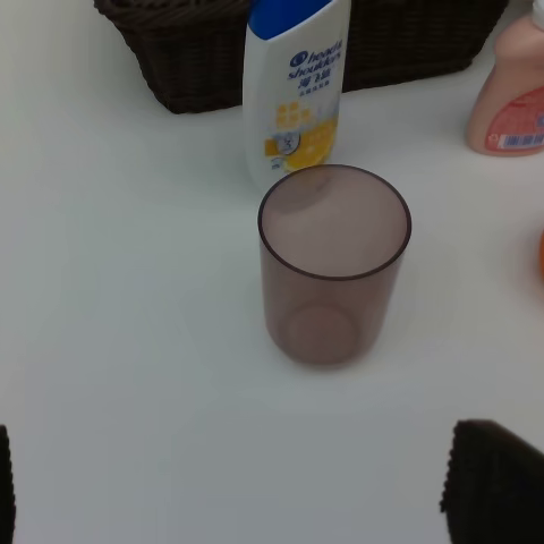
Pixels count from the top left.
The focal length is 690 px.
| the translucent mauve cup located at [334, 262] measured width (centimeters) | 6.7 |
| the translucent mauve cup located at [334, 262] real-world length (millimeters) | 110 |
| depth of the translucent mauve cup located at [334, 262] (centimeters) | 36.7 |
